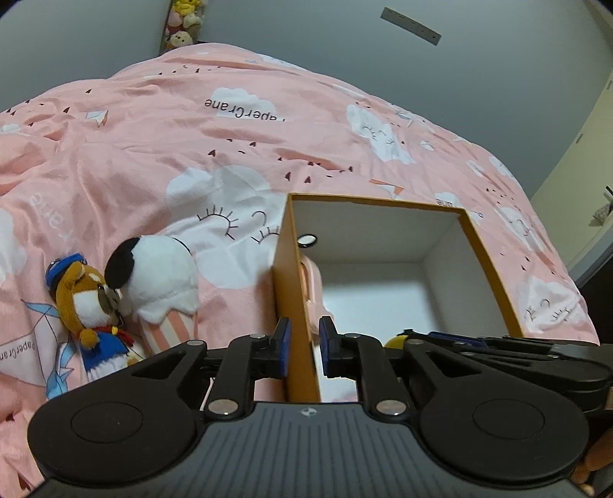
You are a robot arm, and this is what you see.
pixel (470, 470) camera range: 3.6 centimetres
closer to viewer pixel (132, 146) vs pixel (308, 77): pixel (132, 146)
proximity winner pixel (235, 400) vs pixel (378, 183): pixel (235, 400)
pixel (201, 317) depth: 26.4 centimetres
